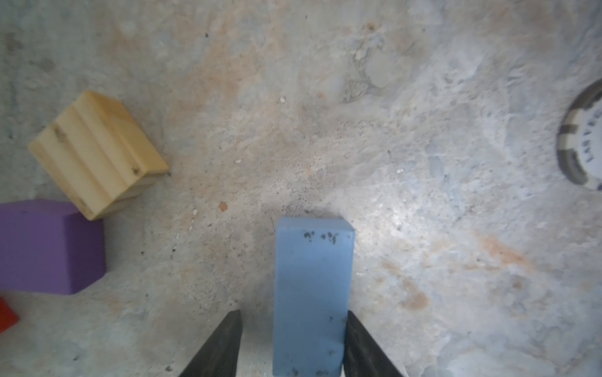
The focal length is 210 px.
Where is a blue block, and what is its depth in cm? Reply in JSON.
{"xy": [314, 242], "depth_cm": 7.7}
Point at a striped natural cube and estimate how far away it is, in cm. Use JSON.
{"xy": [95, 151], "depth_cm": 7.1}
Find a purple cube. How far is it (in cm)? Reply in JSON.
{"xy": [51, 242], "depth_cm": 7.6}
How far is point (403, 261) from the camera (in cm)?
9.4
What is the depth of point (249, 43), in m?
0.079
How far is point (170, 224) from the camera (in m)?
0.091
